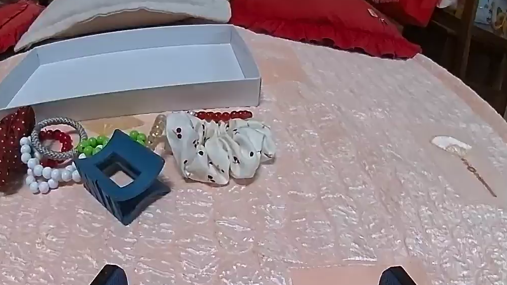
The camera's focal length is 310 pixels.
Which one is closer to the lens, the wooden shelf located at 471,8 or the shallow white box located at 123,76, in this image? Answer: The shallow white box
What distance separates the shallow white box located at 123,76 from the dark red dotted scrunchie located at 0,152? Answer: 21 centimeters
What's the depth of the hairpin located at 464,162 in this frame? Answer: 29 centimeters
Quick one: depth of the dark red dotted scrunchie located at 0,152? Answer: 20 centimeters
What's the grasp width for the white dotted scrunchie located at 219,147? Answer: 9 centimeters
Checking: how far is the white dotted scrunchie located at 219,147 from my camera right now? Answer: 23 centimeters
